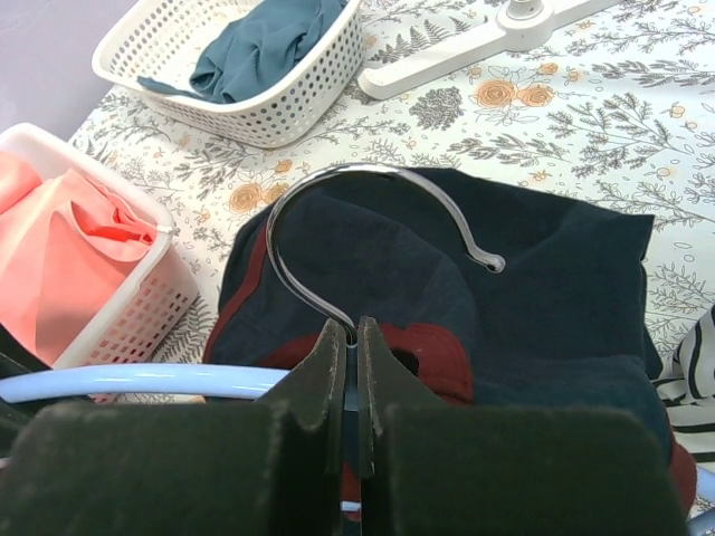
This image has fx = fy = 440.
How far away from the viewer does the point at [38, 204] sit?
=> 47.4 cm.
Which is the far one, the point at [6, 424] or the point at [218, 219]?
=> The point at [218, 219].
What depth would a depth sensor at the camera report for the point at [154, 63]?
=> 63.5 cm.
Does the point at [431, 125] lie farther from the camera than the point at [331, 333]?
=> Yes.
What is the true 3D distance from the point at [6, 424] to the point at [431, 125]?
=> 41.8 cm.
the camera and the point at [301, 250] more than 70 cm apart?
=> No.
